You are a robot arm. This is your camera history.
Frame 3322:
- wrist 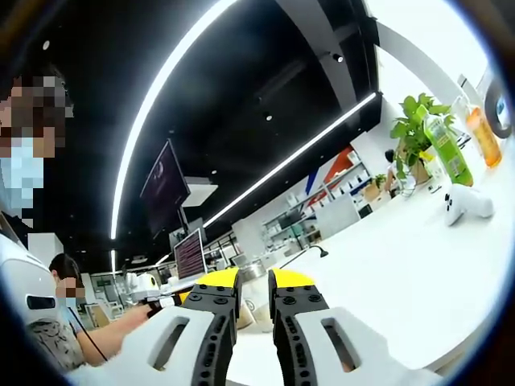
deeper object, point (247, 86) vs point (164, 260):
point (164, 260)
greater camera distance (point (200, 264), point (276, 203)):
point (276, 203)
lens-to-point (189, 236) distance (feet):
2.8
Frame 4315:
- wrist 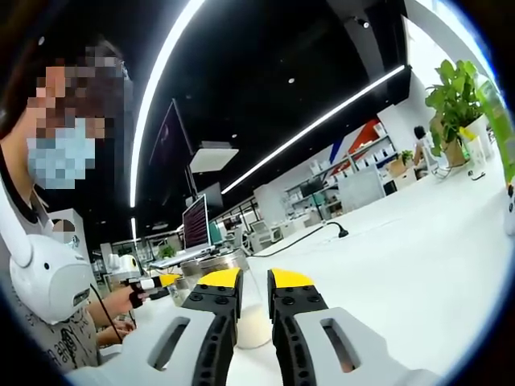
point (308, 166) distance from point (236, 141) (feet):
9.1
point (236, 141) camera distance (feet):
12.5
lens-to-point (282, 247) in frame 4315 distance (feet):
2.6
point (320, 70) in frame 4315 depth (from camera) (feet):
7.7
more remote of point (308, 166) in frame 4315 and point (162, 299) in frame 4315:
point (308, 166) in frame 4315
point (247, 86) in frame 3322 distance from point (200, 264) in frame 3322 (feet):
8.0
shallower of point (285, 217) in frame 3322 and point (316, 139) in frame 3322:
point (316, 139) in frame 3322
